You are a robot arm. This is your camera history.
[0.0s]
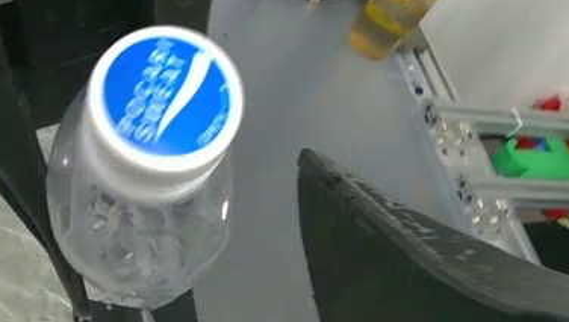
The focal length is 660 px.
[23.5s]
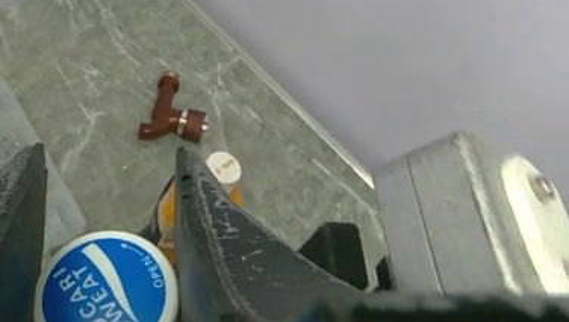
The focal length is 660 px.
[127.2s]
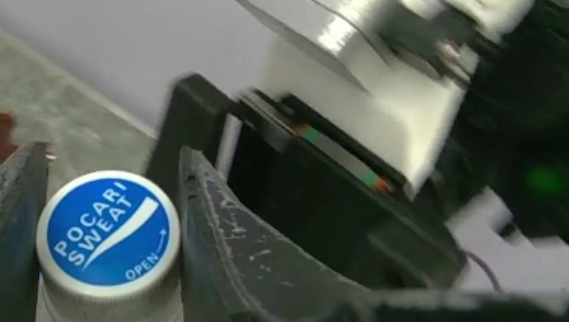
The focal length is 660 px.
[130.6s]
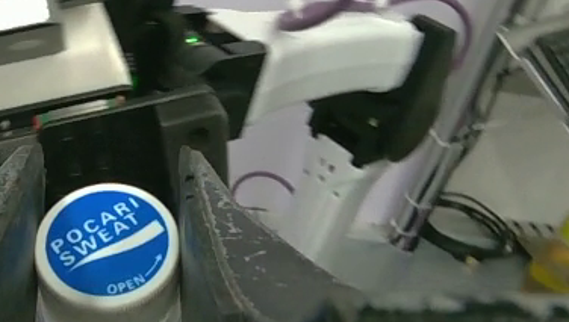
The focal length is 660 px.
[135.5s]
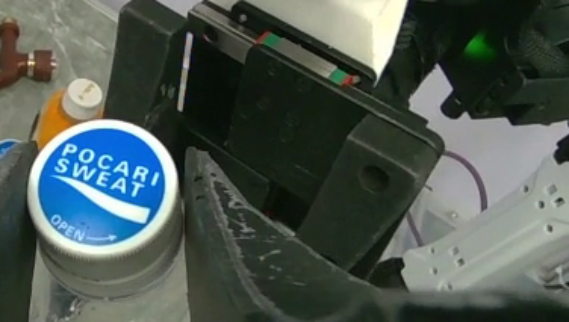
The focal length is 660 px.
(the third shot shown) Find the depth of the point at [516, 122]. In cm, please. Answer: ~25.0 cm
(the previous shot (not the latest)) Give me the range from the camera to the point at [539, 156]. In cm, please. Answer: ~129.8 cm
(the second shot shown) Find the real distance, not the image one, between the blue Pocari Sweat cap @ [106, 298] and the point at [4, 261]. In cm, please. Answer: ~4.2 cm
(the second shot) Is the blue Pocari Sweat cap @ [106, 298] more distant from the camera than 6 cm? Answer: Yes
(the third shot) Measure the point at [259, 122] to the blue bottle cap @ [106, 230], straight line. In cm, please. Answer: ~10.1 cm
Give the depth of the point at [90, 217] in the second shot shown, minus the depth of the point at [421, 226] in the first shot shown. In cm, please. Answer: 57.2 cm
